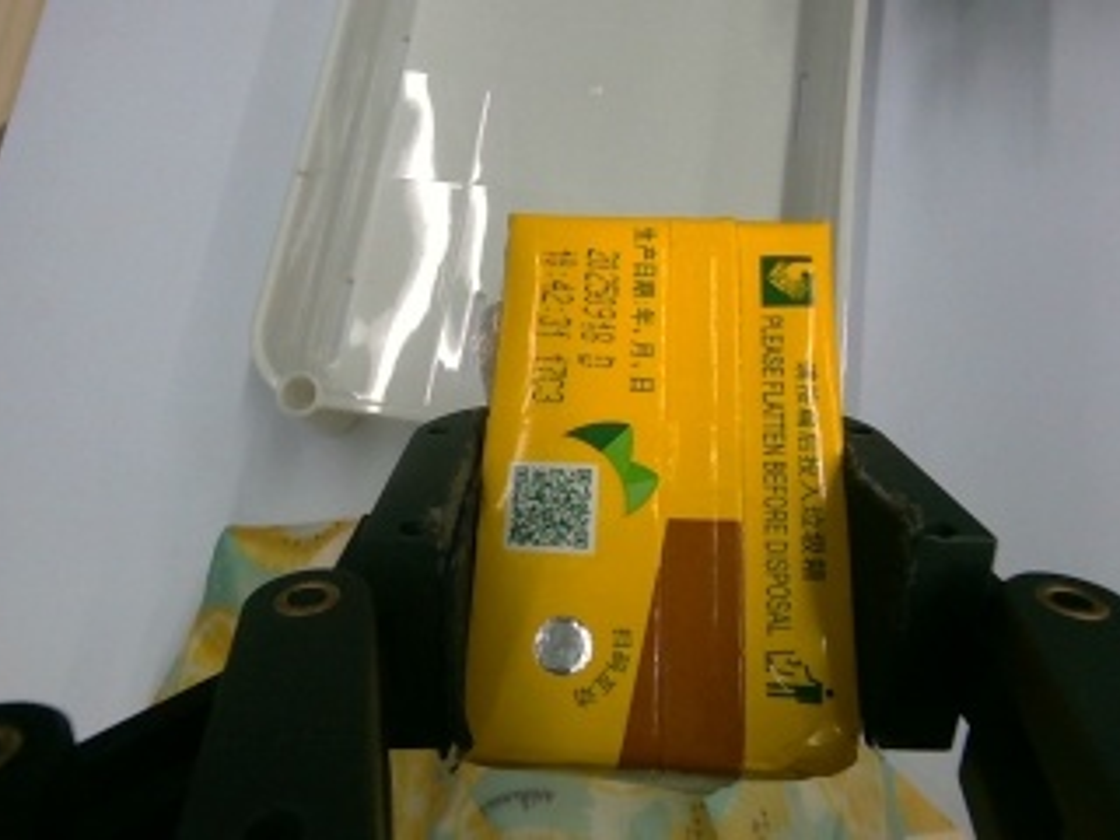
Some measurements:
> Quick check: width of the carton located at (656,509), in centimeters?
4.1 centimeters wide.
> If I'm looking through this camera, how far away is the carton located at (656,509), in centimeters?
Looks like 8.6 centimeters.
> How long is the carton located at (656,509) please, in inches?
Maybe 2.5 inches.
